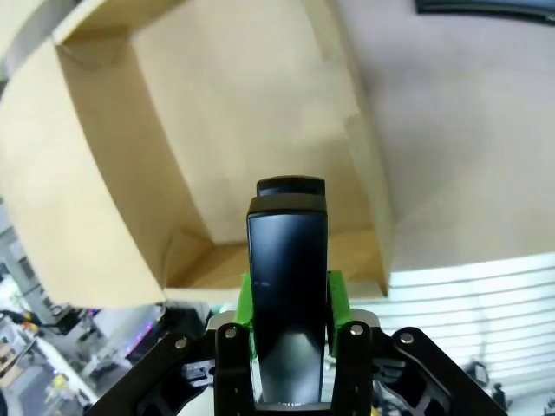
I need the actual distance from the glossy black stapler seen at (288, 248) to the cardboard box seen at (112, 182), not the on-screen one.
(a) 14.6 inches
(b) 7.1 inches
(b)
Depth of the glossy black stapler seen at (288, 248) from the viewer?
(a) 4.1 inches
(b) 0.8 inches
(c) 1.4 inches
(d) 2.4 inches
(a)
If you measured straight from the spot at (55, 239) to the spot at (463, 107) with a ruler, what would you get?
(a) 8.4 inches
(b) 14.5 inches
(b)
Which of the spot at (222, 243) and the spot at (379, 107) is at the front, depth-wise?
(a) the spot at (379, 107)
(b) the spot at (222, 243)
(a)
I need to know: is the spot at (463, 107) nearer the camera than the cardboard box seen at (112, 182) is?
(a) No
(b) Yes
(b)
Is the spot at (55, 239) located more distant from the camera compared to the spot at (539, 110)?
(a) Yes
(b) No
(a)
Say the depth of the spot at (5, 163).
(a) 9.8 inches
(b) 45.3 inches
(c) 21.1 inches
(a)
